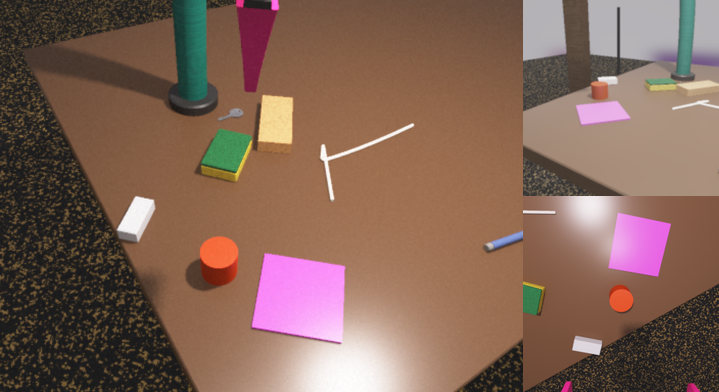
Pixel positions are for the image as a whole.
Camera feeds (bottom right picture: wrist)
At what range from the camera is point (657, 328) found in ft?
4.063

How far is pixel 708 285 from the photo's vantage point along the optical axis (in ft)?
1.289

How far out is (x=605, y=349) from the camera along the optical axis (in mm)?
1247

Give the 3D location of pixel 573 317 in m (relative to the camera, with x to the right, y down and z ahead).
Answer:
(-0.108, 0.054, 0.385)

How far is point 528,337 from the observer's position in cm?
38.8

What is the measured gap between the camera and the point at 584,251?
1.143 feet

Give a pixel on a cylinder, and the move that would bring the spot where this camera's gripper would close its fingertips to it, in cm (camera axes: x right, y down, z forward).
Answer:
(620, 298), offset (-0.5, -4.3, 24.4)

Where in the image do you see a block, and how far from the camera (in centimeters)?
(587, 345), 38.3 centimeters

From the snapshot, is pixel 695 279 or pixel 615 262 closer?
pixel 615 262

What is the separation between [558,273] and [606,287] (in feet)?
0.343

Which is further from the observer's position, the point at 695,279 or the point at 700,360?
the point at 700,360

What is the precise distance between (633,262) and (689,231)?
131 mm

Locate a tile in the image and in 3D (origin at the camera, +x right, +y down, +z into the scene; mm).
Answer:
(638, 244), at (36, -100, 351)

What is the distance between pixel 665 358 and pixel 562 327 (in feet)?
3.655

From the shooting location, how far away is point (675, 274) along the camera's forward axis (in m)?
0.378

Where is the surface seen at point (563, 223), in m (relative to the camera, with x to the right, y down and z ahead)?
(-0.112, -0.138, 0.331)

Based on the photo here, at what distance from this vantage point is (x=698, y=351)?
1320mm

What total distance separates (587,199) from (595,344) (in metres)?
0.301

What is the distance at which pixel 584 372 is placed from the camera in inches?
50.60
